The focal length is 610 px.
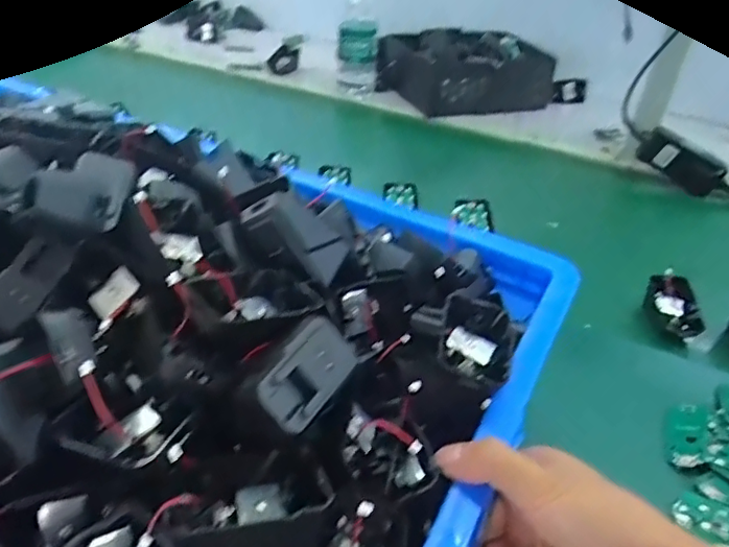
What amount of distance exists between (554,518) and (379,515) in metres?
0.084

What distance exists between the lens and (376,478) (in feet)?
1.056

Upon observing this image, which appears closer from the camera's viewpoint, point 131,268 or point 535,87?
point 131,268

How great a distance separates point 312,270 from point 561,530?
19.5 cm

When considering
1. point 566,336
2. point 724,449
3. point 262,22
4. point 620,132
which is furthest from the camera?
point 262,22

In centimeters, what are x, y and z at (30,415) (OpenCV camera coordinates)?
(-16.0, 6.8, 29.0)

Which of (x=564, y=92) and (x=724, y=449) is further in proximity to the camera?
(x=564, y=92)

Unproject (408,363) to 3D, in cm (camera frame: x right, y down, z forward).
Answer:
(2.7, 5.5, 36.9)

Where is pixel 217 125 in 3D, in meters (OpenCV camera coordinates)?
(-0.305, -0.307, 1.261)

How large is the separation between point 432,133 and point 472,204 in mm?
388

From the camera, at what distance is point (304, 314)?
33.5cm

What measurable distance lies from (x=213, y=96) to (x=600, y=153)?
758 mm

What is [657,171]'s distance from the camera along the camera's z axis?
88.9cm

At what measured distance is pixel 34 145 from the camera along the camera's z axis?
43.0 centimetres

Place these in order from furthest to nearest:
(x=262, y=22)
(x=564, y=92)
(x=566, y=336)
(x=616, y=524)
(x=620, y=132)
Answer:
(x=262, y=22) → (x=564, y=92) → (x=620, y=132) → (x=566, y=336) → (x=616, y=524)

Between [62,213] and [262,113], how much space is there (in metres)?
0.926

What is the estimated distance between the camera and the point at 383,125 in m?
1.133

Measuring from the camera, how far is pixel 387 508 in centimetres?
30.1

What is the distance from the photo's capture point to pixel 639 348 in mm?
648

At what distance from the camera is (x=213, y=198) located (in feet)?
1.407

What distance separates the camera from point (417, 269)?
432mm

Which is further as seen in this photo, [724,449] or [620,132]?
[620,132]

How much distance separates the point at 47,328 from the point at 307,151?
988 millimetres
